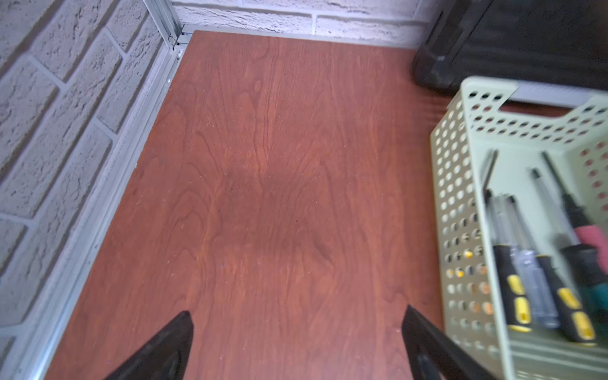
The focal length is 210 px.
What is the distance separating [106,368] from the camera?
22.4cm

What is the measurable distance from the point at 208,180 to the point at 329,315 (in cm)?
22.6

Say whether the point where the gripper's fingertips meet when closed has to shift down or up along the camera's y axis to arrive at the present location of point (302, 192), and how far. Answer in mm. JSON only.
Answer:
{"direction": "up", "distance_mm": 50}

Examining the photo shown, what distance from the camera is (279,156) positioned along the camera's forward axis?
1.032 feet

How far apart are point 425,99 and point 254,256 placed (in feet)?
1.156

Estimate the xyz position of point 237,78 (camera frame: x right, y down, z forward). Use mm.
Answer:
(-111, -187, 374)

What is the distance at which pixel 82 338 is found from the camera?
9.23 inches

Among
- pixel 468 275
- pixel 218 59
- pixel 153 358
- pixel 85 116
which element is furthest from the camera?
pixel 218 59

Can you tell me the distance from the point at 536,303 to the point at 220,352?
343 mm

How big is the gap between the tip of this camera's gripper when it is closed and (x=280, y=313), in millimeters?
165

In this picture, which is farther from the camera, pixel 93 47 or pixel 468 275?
pixel 93 47

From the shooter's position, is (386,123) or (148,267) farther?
(386,123)

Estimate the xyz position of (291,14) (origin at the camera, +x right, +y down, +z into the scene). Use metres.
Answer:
(-0.019, -0.325, 0.415)

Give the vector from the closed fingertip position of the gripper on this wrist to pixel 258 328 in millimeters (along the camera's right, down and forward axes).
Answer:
(-47, 90, 139)

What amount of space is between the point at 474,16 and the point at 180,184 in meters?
0.420

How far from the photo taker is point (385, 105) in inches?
13.65

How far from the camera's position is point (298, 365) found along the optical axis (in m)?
0.221

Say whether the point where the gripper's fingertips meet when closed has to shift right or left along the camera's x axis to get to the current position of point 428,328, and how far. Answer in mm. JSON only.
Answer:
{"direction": "right", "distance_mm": 46}

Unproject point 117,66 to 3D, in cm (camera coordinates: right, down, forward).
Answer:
(-30.6, -19.7, 35.5)

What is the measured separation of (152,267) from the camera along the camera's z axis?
26.0 cm

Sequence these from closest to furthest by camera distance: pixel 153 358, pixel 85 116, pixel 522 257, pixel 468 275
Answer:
pixel 153 358, pixel 468 275, pixel 522 257, pixel 85 116

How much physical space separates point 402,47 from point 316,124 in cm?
23.1

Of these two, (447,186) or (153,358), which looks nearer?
(153,358)

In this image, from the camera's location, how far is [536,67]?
0.285 metres

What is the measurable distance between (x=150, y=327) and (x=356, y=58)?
482mm

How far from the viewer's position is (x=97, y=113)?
1.076 ft

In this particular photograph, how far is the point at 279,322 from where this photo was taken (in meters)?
0.236
